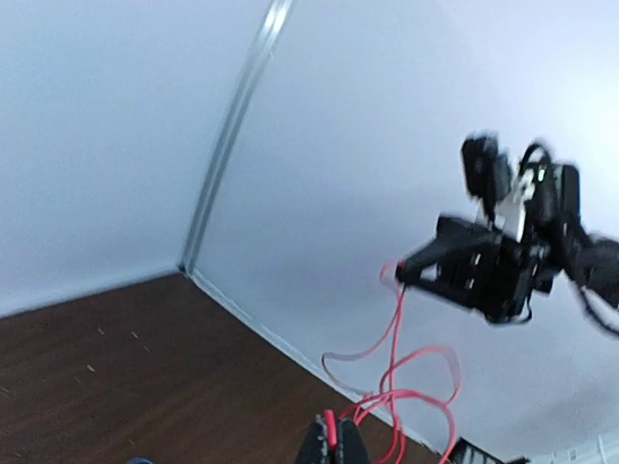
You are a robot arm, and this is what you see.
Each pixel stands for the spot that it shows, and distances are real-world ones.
Input: Distance from pixel [151, 415] to pixel [317, 437]? Reply in plain English.
Output: About 18.7 inches, straight-line.
Input: what is distance of pixel [417, 196] to the camera
Reply in plain English.
Output: That's 24.4 inches.
Input: does pixel [317, 437] sit closer to the lens than pixel [410, 413] does
Output: yes
Input: Range to pixel [151, 415]? Reply in plain English.
Output: Looks like 17.7 inches.
Input: In this picture, how far from the camera is pixel [283, 209]? Reply in plain English.
Output: About 29.4 inches.
Input: Looking at this photo, would you say pixel [613, 252] is nearer to the camera than pixel [600, 230]?
Output: yes
